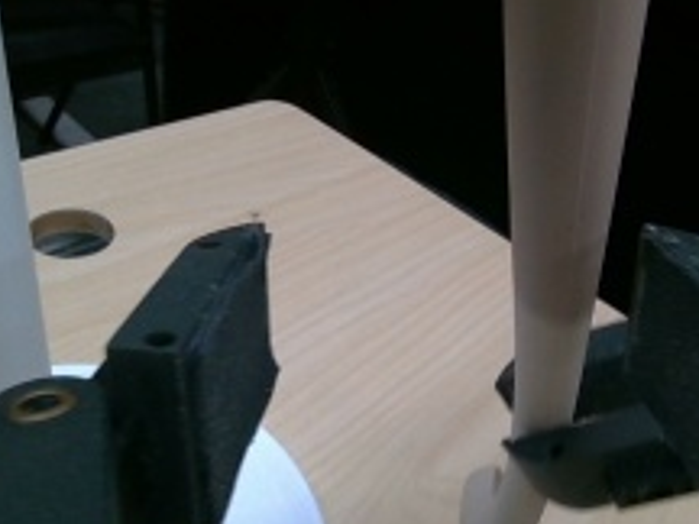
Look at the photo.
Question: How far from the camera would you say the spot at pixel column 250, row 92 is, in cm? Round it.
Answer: ~155cm.

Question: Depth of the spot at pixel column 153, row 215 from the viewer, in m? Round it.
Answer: ~0.47m.

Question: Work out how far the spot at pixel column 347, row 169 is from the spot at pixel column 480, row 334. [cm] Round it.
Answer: ~19cm.

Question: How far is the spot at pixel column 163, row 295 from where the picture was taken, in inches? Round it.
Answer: ~3in.

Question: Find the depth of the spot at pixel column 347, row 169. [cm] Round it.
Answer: ~56cm.

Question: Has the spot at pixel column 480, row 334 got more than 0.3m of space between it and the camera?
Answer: Yes.

